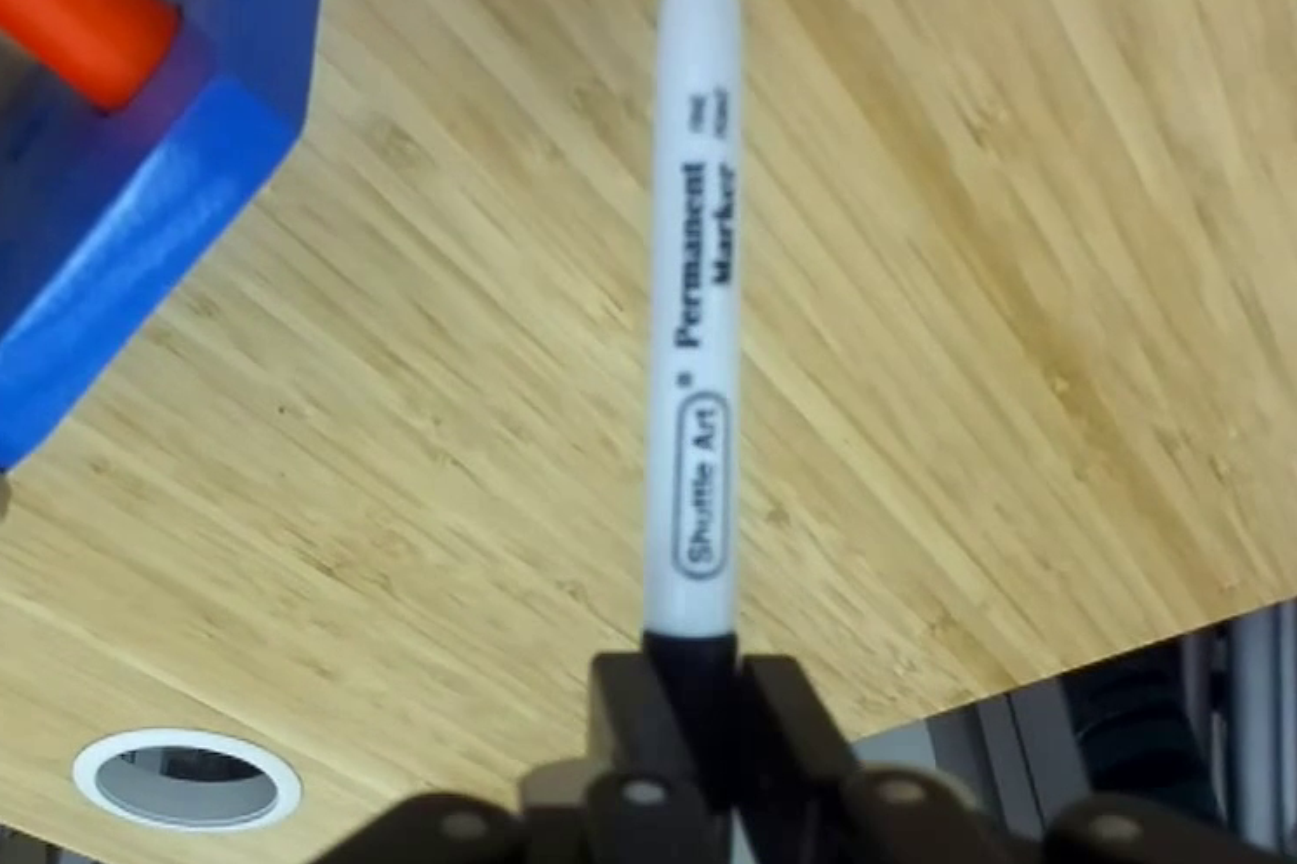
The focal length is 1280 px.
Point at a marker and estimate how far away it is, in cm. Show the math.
Location: (705, 94)
Opposite edges: (651, 333), (738, 335)
Size in pixels = sqrt((738 - 651)^2 + (335 - 333)^2) = 87 px
True size ≈ 1.1 cm
Distance from the camera = focal length * true size / size in pixels = 1280 * 1.1 / 87 = 16.2 cm
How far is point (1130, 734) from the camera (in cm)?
73.9
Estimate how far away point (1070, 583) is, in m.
0.419
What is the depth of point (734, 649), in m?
0.168
